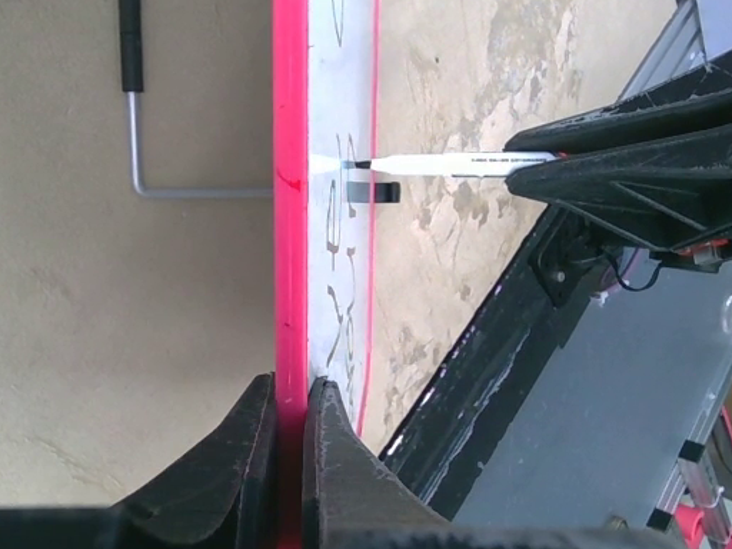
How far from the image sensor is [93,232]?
0.29 metres

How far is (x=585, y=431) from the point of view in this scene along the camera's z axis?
2.199ft

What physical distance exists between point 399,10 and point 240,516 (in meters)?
0.40

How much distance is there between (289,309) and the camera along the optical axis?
11.7cm

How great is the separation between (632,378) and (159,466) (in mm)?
585

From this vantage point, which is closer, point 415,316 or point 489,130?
point 415,316

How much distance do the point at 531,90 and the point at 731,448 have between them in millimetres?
941

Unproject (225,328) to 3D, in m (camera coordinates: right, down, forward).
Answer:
(-0.082, 0.031, 0.349)

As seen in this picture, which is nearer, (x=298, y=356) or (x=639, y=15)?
(x=298, y=356)

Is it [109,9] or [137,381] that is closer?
[109,9]

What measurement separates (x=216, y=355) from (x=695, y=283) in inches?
27.82

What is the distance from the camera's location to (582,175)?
238mm

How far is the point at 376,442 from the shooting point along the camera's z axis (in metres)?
0.45

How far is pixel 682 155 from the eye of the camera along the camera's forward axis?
22.3cm

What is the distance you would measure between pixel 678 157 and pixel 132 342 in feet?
0.85

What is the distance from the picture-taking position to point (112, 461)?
1.020ft

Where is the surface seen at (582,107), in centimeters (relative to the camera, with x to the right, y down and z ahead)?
(20.2, -15.6, 59.3)

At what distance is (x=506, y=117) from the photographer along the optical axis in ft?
1.68

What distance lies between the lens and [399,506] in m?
0.08

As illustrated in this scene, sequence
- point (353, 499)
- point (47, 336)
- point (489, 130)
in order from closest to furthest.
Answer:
point (353, 499)
point (47, 336)
point (489, 130)

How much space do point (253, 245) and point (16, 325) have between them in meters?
0.13

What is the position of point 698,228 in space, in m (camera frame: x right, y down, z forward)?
(0.131, -0.018, 0.250)

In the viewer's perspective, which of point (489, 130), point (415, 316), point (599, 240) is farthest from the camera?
point (599, 240)
